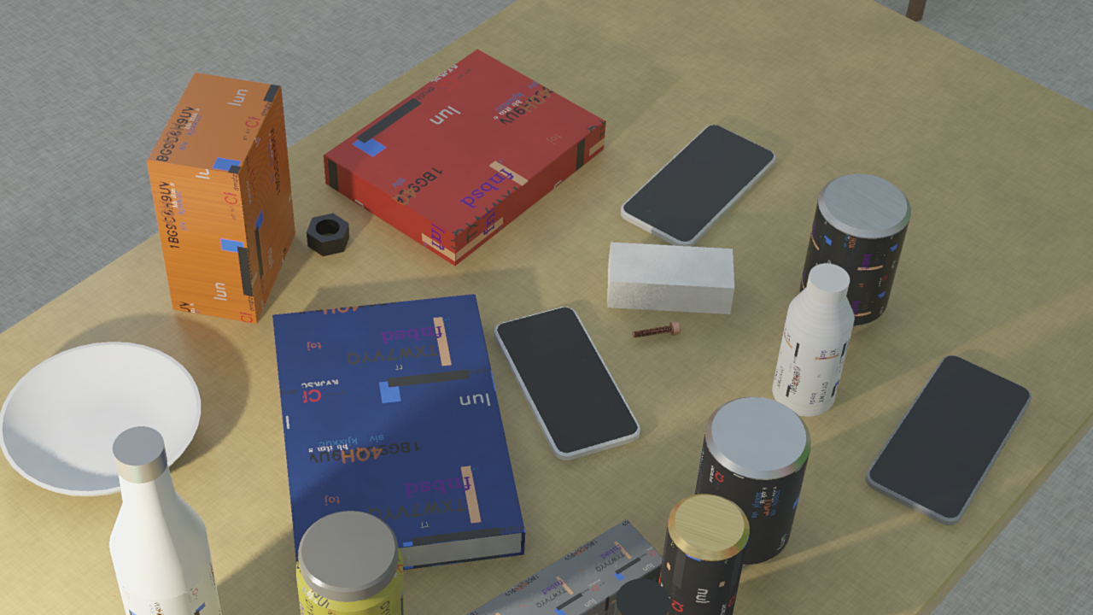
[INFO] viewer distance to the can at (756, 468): 1.17m
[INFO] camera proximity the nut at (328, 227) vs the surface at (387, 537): The surface at (387, 537)
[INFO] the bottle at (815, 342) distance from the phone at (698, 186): 0.27m
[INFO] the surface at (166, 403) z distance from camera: 1.32m
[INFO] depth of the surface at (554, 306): 1.42m
